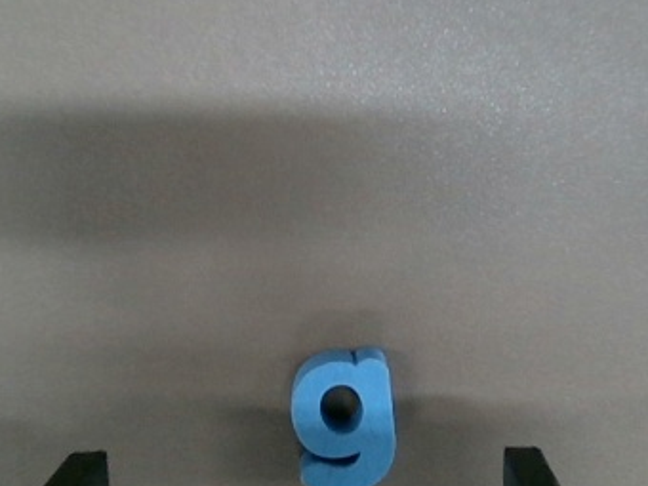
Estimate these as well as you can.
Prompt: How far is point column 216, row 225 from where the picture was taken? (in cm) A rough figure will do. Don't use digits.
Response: seventeen centimetres

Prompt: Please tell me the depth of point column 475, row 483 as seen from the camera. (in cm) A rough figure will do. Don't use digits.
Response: eighteen centimetres

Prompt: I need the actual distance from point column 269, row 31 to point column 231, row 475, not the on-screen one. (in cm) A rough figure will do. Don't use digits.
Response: eleven centimetres

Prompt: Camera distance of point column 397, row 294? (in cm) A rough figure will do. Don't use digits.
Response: eighteen centimetres

